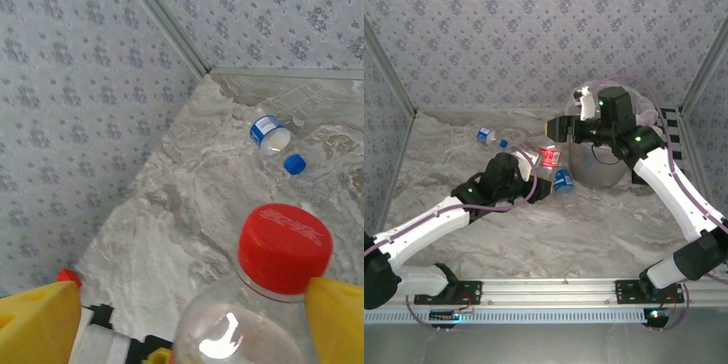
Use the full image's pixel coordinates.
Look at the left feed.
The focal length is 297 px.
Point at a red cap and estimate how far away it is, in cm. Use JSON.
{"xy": [285, 246], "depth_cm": 8.8}
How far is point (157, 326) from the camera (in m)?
0.506
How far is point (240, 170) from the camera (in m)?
0.568
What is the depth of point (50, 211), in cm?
69.8
